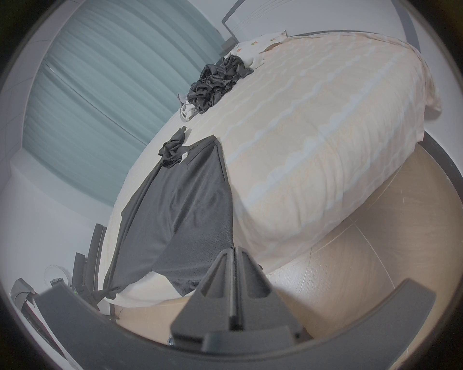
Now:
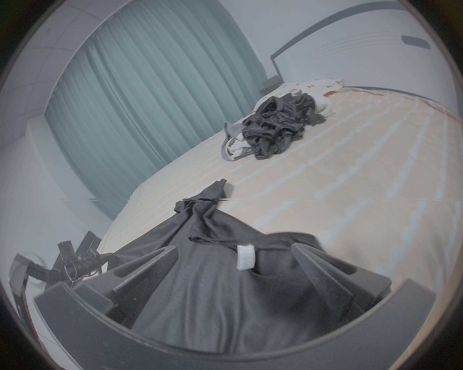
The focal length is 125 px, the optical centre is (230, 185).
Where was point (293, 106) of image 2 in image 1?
[223, 68]
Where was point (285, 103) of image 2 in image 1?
[217, 67]
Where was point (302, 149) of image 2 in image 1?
[226, 98]
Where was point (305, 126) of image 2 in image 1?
[237, 80]
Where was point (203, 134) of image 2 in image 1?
[173, 107]
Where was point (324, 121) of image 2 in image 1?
[252, 72]
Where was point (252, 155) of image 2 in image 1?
[198, 112]
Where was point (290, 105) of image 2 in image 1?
[221, 67]
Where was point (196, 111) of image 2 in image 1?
[162, 88]
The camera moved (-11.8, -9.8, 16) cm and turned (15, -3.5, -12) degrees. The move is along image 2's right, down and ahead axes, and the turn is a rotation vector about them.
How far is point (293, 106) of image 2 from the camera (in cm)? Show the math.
Same point in image 1: (223, 68)
Lens distortion: too large to triangulate
Depth ≈ 33.5 cm
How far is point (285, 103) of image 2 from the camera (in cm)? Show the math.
Same point in image 1: (217, 67)
Lens distortion: too large to triangulate
Depth ≈ 34.6 cm
